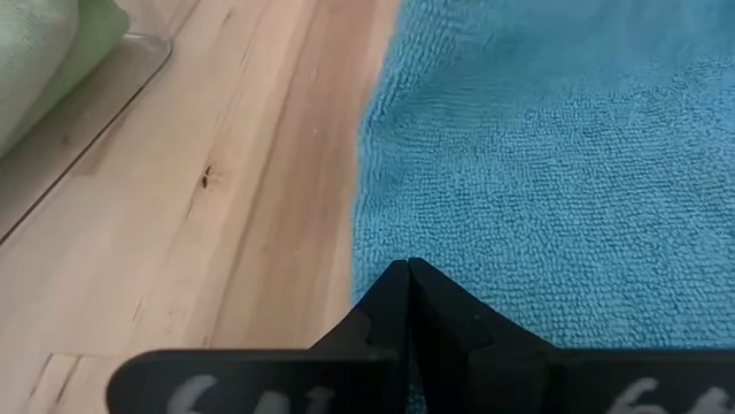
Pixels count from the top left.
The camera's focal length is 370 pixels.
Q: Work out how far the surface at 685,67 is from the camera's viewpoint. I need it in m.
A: ~0.144 m
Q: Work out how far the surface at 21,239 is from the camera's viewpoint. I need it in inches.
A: ~5.7 in
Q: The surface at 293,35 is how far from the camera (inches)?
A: ~7.8 in
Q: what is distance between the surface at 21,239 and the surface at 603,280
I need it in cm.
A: ~20.8 cm
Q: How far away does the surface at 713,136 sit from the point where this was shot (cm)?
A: ~12.7 cm
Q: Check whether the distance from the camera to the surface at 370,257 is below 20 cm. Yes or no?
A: yes
